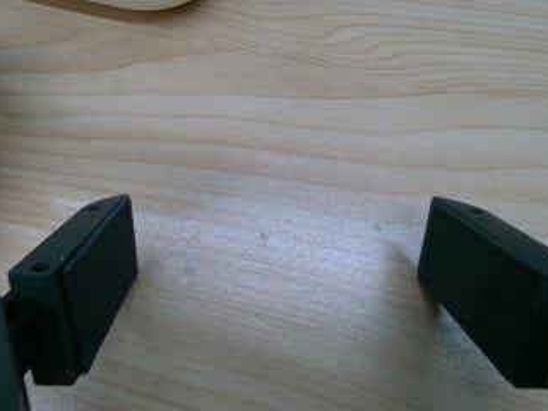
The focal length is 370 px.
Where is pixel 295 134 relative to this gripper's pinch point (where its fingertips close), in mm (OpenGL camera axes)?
(6, 30, -10)

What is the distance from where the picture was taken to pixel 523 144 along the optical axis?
12.6 cm

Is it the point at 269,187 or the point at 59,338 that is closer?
the point at 59,338

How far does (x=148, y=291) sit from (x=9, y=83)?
0.10 meters

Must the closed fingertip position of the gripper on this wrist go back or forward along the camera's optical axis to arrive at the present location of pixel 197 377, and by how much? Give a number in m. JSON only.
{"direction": "back", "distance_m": 0.026}

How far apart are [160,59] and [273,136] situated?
0.05 m

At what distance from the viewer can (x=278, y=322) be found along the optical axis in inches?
3.70

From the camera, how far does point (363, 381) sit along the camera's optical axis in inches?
3.51

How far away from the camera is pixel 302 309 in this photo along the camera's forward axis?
0.315 ft

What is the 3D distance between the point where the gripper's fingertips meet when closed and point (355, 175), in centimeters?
2.9

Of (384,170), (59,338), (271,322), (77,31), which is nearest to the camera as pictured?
(59,338)

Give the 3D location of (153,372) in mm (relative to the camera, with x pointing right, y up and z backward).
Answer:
(-29, -40, -86)

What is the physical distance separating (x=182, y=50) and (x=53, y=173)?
2.57 inches

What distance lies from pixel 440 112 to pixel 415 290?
0.07 meters

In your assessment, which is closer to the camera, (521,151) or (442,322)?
(442,322)

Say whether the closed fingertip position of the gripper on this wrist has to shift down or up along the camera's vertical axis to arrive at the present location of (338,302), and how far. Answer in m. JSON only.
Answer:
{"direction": "down", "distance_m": 0.019}

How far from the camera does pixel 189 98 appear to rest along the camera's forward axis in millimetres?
127

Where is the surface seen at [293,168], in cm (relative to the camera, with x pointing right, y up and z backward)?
(0.6, 1.1, -11.6)

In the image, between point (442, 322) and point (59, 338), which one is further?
point (442, 322)

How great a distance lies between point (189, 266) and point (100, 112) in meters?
0.06

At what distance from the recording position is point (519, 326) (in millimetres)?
66

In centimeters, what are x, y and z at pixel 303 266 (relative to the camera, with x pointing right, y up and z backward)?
(0.8, -1.6, -10.2)

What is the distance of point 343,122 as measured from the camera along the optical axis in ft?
0.41

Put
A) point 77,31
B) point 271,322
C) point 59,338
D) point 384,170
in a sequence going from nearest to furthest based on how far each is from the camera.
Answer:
point 59,338
point 271,322
point 384,170
point 77,31

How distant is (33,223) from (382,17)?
148 millimetres

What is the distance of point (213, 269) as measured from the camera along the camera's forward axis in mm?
99

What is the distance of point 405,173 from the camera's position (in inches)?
4.64
